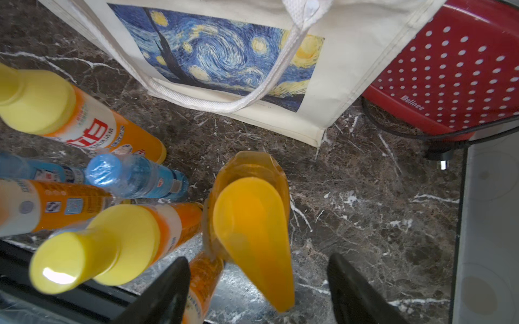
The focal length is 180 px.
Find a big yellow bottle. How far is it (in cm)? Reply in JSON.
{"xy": [46, 108], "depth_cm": 14.8}
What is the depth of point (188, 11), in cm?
18.2
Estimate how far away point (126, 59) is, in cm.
24.9
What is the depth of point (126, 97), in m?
0.366
